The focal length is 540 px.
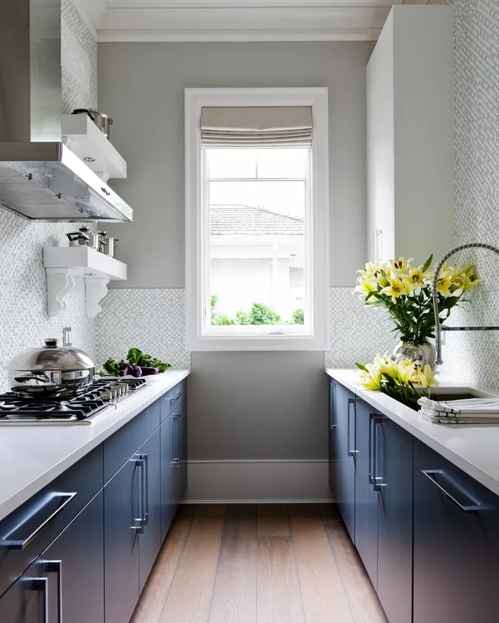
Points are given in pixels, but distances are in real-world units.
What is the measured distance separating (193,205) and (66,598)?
254 cm

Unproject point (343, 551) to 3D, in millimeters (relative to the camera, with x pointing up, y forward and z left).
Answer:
(-1180, 2647, -463)

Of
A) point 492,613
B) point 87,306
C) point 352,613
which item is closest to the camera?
point 492,613

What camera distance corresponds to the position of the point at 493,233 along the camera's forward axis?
2.26 meters

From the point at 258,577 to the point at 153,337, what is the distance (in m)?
1.58

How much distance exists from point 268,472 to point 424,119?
2.21 metres

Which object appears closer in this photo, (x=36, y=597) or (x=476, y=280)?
(x=36, y=597)

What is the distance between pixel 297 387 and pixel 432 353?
3.47 feet

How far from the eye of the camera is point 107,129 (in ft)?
9.66

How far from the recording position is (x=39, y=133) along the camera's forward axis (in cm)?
180

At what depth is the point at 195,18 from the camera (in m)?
3.31

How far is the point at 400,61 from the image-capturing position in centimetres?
272

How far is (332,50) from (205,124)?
0.92 m

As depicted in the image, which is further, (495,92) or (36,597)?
(495,92)

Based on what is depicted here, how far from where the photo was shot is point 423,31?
272cm

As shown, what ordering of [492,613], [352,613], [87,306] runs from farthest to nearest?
[87,306] > [352,613] > [492,613]

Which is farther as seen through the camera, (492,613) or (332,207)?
(332,207)

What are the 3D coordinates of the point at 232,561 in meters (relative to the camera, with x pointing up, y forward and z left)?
(-1.18, 2.54, 0.08)

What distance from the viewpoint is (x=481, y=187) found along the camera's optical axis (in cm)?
238

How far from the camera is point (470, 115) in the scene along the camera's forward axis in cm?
249

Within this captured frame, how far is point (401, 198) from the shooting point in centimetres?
272

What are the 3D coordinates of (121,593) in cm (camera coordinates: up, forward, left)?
(-89, 171, 40)

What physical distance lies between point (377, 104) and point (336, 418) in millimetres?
1785
